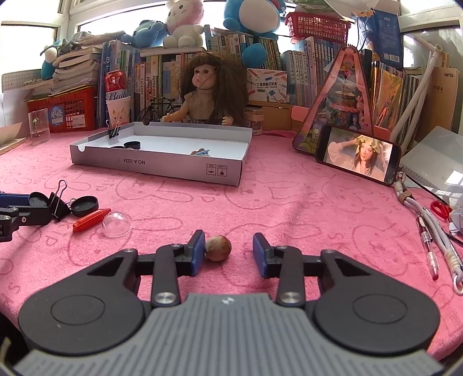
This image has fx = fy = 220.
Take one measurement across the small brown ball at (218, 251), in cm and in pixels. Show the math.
Physical size ≈ 2.1 cm
Edge pixels: (218, 262), (219, 235)
Apparent size = √((219 - 218)² + (262 - 235)²) = 27 px
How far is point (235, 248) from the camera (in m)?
0.174
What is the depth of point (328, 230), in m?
0.200
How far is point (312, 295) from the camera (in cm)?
12.7
